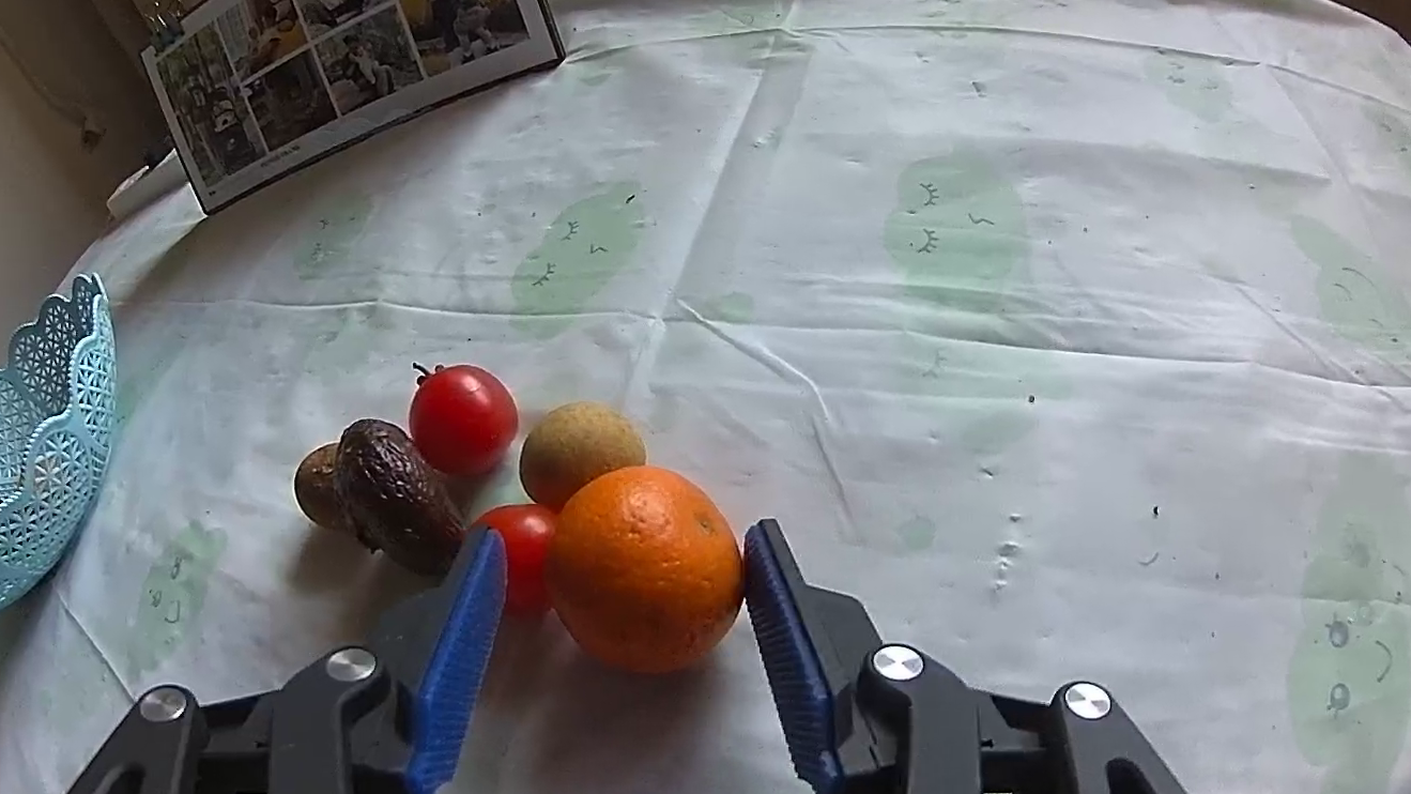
**Question:** will need to grip the orange, how wide is it
**Answer:** 3.5 cm

**Question:** So which is further, the orange or the dark fruit at (395, 502)?
**Answer:** the dark fruit

**Question:** What's the as-the-crow-flies distance from the dark fruit at (395, 502) to the orange at (644, 564)?
**Answer:** 6.0 cm

